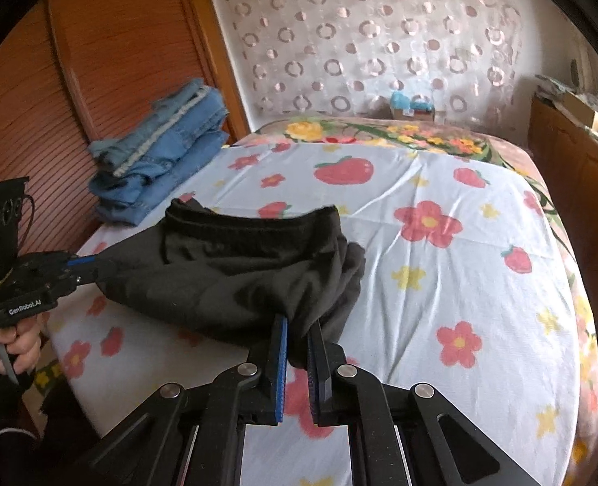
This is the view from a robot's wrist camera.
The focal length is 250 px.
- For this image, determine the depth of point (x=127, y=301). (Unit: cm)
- It's about 16.5 centimeters away.
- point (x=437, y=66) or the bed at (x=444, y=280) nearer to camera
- The bed at (x=444, y=280) is closer.
